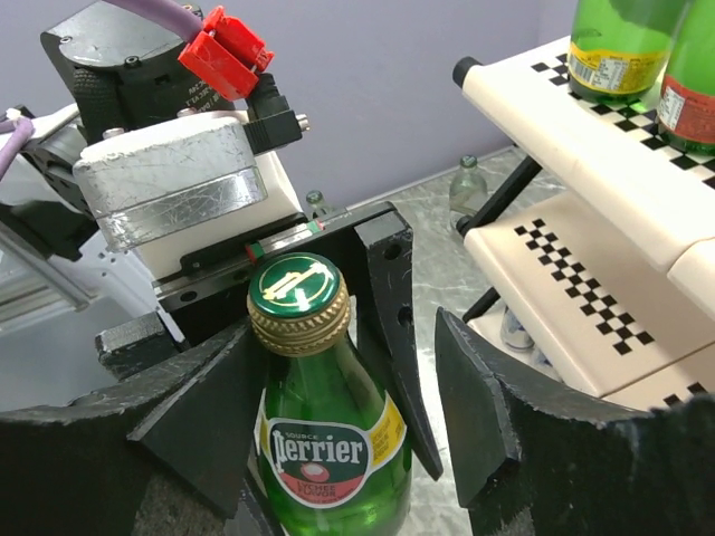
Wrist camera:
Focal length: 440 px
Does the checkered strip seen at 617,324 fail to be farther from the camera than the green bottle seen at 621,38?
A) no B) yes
A
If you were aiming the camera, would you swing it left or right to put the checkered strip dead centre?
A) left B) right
B
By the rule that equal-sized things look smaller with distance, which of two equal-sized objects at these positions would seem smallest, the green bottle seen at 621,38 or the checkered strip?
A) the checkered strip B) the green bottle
A
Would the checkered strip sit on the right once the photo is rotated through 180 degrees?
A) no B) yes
A
